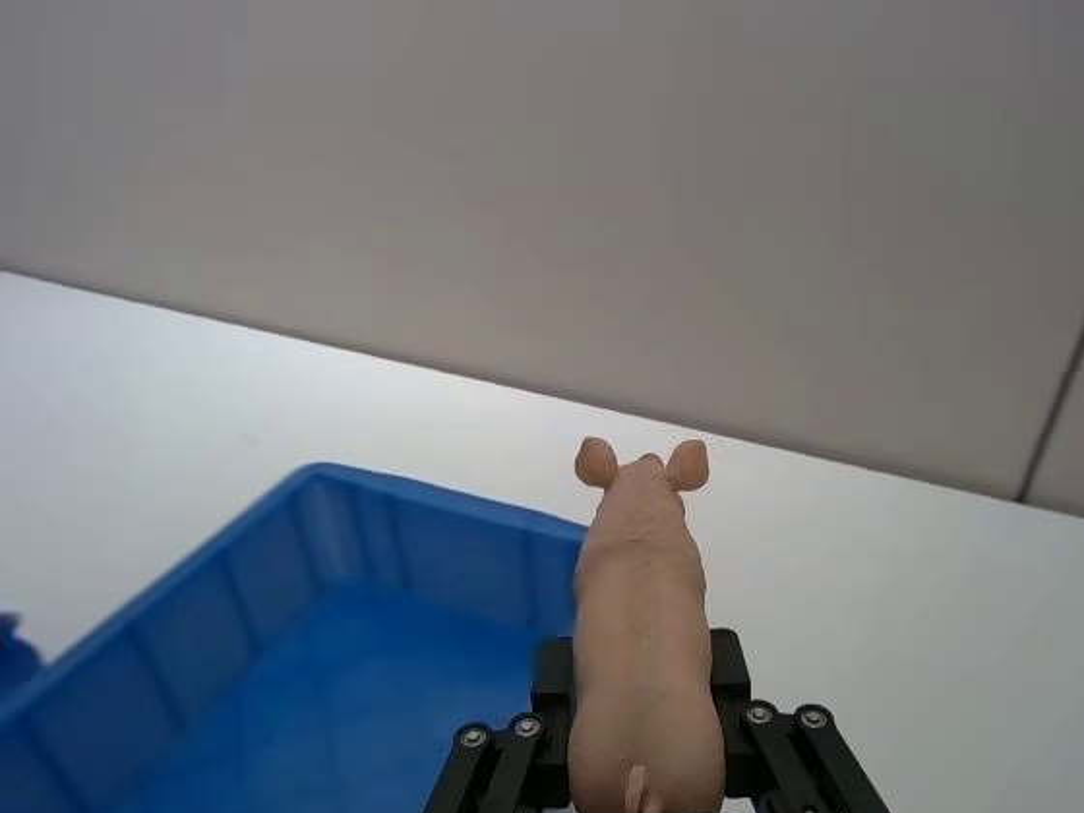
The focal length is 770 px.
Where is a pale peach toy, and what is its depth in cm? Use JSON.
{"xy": [647, 736], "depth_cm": 13.9}
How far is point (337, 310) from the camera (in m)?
0.630
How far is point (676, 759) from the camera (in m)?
0.137
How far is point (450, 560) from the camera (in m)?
0.376
